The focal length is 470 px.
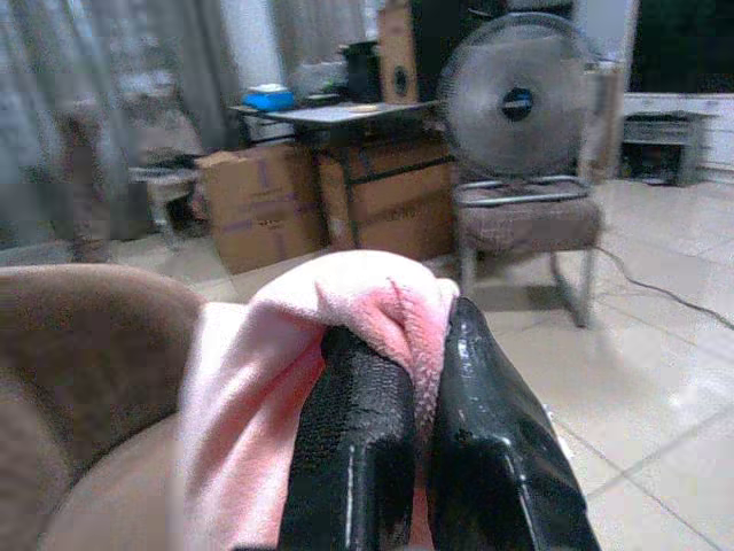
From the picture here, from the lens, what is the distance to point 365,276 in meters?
0.075

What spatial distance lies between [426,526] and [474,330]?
0.129ft

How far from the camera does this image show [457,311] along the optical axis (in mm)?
75

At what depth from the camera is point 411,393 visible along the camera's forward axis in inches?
2.53

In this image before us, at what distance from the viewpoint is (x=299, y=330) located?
0.091m

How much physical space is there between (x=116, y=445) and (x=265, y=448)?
2.706 feet

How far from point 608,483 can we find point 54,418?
1.041 m

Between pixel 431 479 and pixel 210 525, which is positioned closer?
pixel 431 479

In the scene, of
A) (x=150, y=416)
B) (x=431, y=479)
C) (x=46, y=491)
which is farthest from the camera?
(x=150, y=416)

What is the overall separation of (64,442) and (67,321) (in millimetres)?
179

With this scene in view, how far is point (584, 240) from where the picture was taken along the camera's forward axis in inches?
52.83

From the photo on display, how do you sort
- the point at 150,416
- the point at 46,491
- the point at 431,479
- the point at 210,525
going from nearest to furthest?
the point at 431,479 < the point at 210,525 < the point at 46,491 < the point at 150,416

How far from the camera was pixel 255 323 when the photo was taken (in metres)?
0.094

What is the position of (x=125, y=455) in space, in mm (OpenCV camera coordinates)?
(-387, 283, 751)

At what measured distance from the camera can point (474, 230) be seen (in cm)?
137.9

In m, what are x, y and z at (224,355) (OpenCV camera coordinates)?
(-0.030, 0.016, 0.097)

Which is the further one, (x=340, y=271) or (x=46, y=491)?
(x=46, y=491)

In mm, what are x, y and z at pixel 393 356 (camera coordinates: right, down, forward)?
(4, 11, 67)

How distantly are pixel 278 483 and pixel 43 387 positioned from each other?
764 millimetres

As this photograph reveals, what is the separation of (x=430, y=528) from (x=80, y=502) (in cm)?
77.9

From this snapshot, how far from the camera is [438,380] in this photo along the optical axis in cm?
6.5

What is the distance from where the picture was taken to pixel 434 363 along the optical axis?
6.7cm
